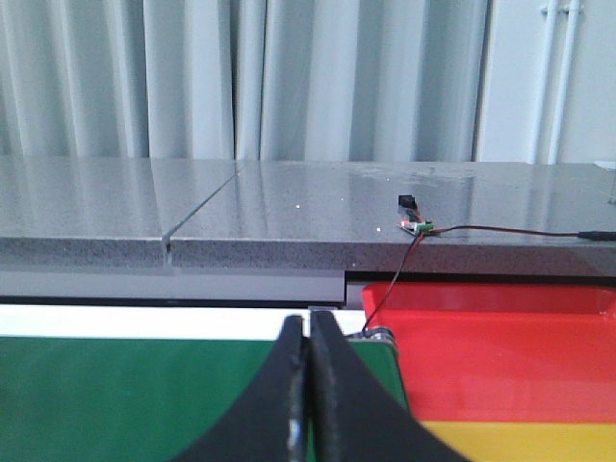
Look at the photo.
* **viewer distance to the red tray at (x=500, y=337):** 0.55 m
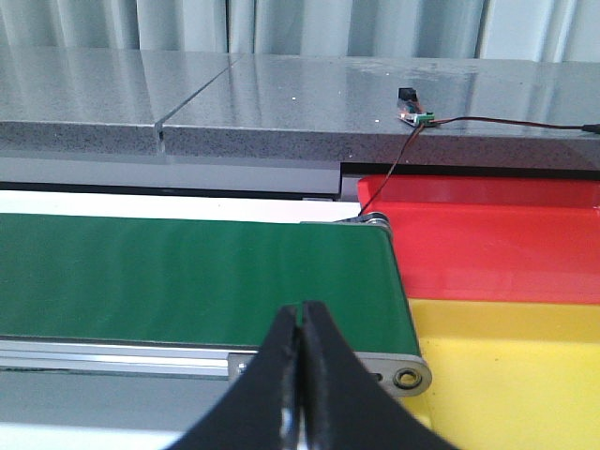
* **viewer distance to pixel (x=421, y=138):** 0.55 m
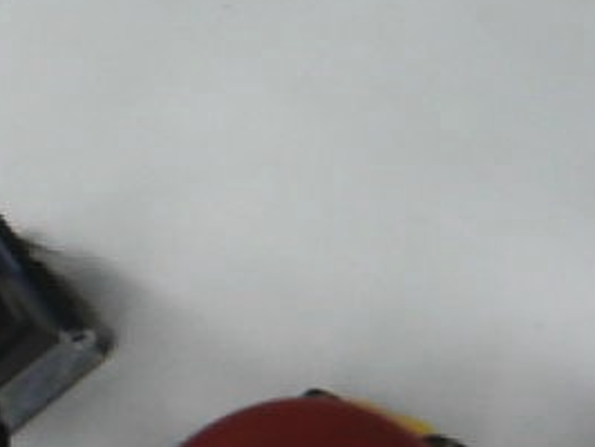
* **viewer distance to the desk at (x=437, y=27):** 0.20 m
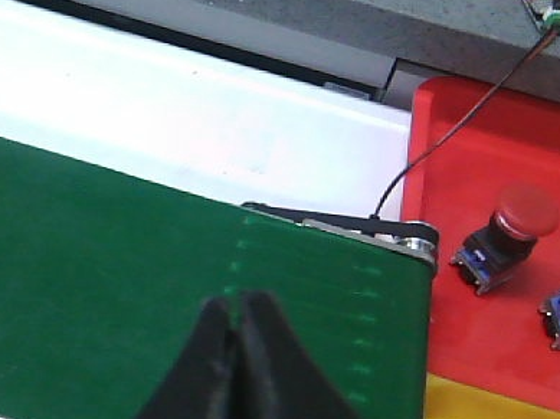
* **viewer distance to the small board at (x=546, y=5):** 0.52 m
